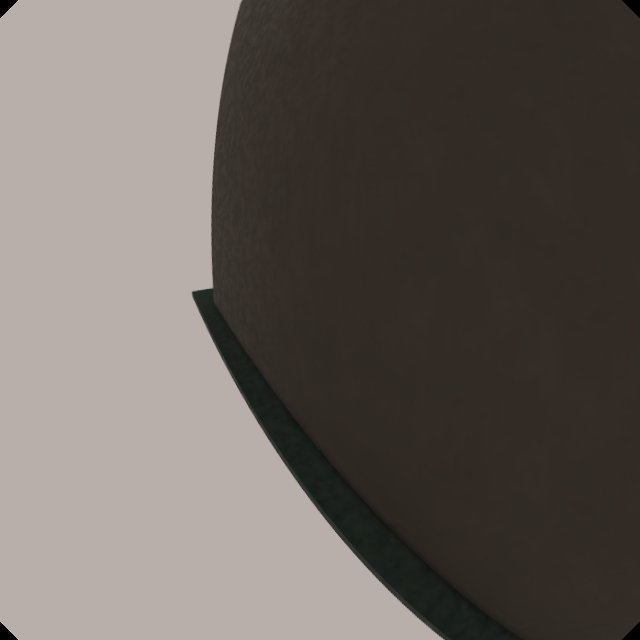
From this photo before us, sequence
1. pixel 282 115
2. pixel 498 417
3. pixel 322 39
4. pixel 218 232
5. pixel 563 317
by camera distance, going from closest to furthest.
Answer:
1. pixel 563 317
2. pixel 498 417
3. pixel 322 39
4. pixel 282 115
5. pixel 218 232

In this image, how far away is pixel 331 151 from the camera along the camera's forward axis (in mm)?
637

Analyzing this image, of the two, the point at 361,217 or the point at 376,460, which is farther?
the point at 376,460

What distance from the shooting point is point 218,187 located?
1.615m

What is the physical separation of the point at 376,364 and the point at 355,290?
198 mm

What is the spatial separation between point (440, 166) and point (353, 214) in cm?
26.5

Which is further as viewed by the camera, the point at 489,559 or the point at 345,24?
the point at 345,24

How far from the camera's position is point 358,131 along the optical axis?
1.772 feet

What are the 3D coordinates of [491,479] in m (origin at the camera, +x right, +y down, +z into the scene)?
(0.363, 0.338, 0.407)

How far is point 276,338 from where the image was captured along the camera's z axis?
1.167m

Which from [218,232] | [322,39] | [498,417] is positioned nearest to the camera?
[498,417]

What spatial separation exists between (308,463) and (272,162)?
1.219m

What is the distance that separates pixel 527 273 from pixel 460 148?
248mm

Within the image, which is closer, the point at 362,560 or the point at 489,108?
the point at 489,108

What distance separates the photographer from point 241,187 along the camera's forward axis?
48.68 inches

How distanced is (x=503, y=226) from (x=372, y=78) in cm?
48.3

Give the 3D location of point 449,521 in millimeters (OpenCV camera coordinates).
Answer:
(345, 536, 503)

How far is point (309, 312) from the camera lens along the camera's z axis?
0.890 m

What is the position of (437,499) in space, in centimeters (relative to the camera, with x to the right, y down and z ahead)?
(30.8, 47.0, 53.6)

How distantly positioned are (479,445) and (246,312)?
4.280ft

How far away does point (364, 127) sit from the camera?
0.521 meters

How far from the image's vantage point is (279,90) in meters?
0.779

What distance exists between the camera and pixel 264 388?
1343mm
